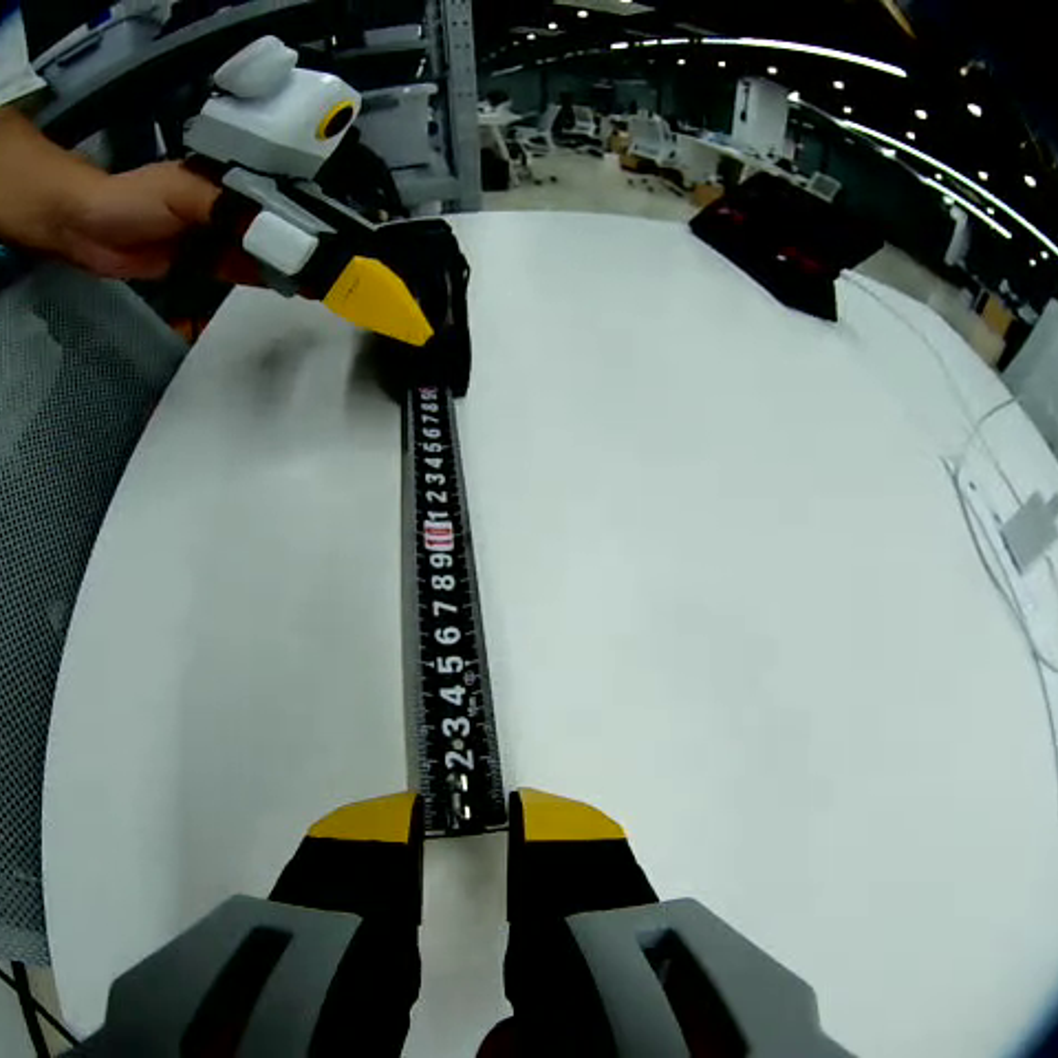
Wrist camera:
Query: Set the gripper width for the tape measure near (457, 781): how wide is it?
Result: 2.5 centimetres
